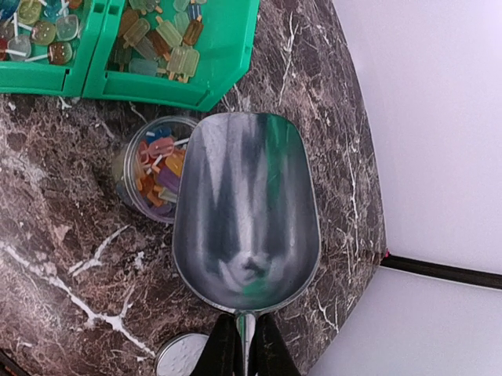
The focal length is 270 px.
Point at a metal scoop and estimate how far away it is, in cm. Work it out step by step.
Location: (246, 243)
Endpoints: (173, 244), (319, 244)
Span in the image = 319 - 173 = 146 px
Real span ≈ 5.7 cm
Distance from the camera = focal length · real span / span in the image = 270 · 5.7 / 146 = 10.5 cm
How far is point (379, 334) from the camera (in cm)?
55.3
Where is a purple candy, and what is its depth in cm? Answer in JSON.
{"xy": [168, 178], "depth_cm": 22.5}
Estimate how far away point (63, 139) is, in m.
0.186
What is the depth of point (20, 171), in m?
0.164
